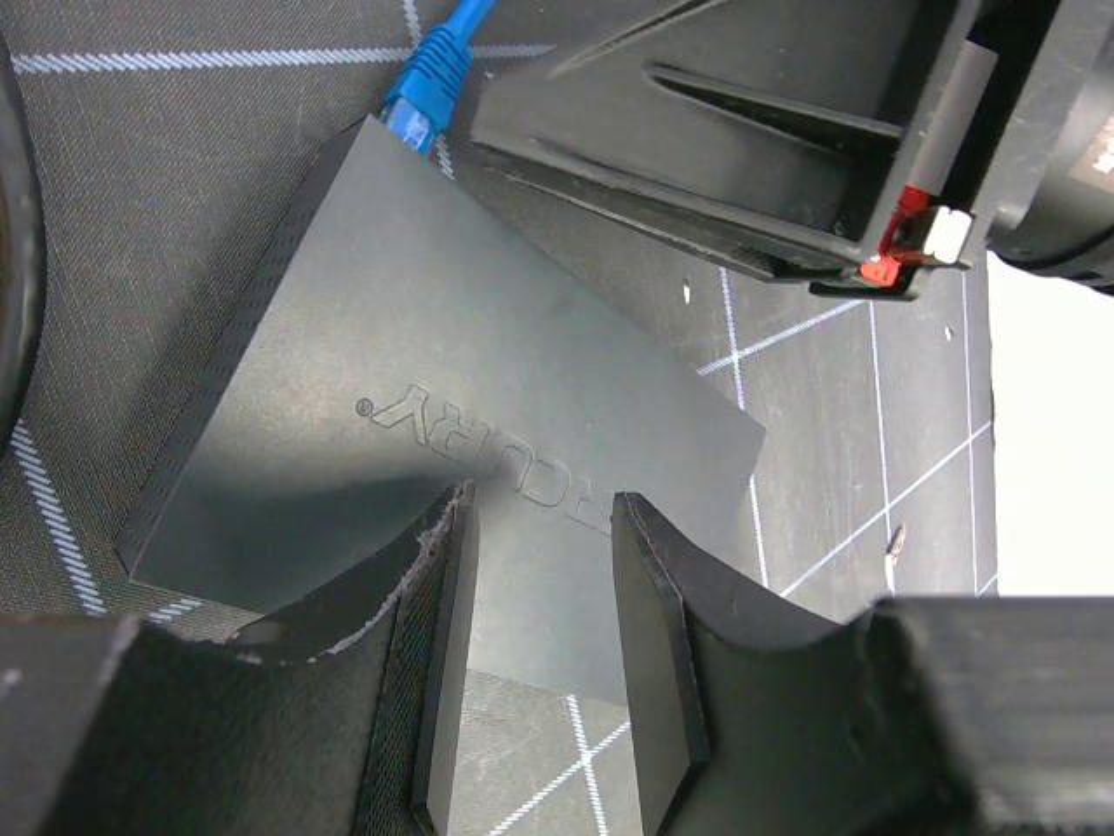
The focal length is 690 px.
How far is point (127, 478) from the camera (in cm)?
13.7
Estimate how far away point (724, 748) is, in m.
0.06
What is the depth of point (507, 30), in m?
0.18
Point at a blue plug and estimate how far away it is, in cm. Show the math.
Location: (423, 96)
Edges: (413, 55), (463, 80)
Size in the image = sqrt((463 - 413)^2 + (80 - 55)^2) = 56 px
Actual size: about 1.2 cm
Depth = focal length * actual size / size in the image = 690 * 1.2 / 56 = 14.8 cm
